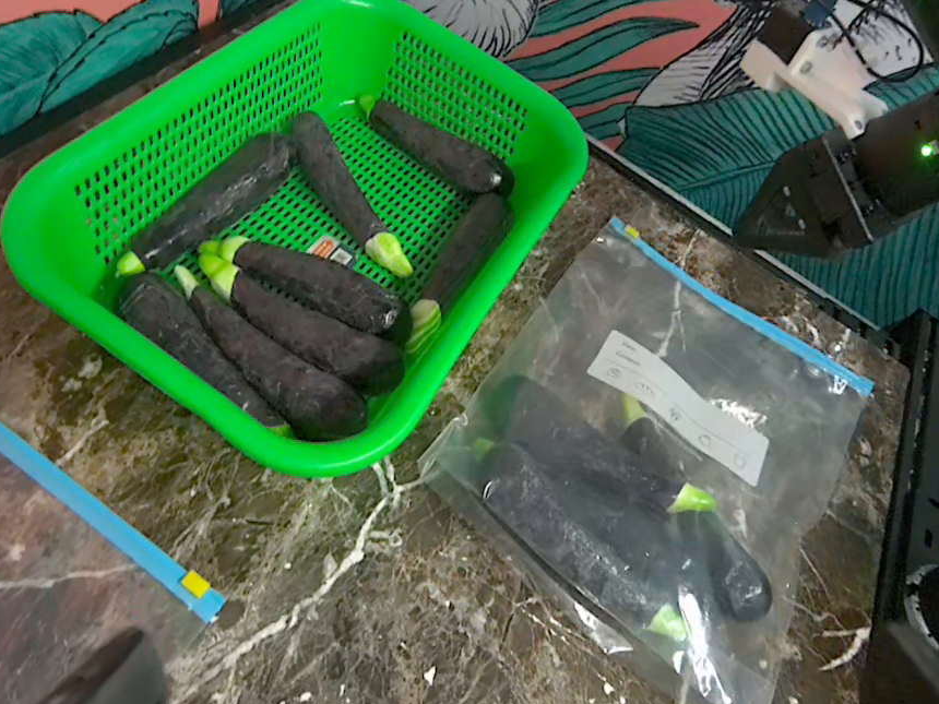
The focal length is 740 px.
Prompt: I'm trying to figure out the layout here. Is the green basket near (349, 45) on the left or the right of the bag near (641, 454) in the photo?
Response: left

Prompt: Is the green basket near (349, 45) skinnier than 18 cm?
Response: no

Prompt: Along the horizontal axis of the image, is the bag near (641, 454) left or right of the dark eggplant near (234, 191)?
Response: right

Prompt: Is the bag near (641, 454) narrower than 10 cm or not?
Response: no

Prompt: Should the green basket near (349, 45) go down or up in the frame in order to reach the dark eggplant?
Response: down

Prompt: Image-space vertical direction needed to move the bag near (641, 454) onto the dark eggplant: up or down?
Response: up

